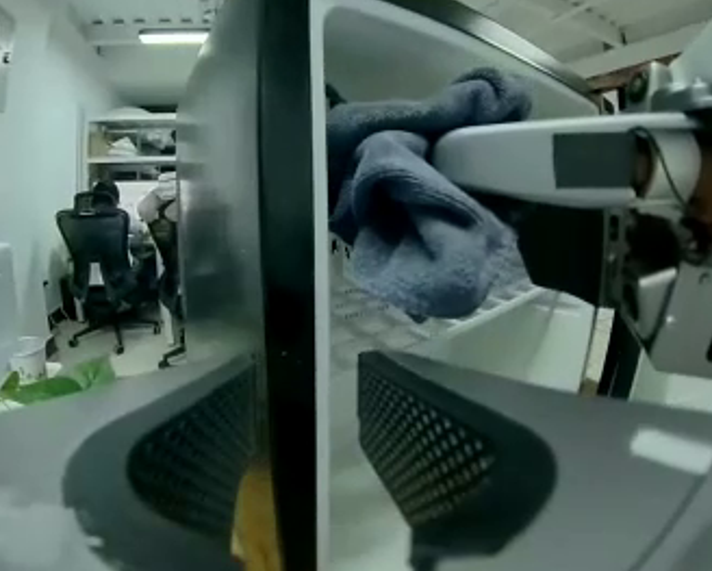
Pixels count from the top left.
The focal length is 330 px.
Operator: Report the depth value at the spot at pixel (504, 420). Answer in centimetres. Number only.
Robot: 6.7
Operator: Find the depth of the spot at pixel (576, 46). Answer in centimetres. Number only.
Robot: 291.4
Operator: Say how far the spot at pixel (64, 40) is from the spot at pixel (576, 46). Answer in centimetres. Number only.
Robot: 546.1
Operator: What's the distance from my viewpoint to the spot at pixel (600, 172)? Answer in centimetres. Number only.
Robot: 10.3
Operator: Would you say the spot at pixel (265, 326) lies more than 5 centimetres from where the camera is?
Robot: yes
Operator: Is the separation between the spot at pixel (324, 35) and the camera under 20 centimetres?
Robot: yes
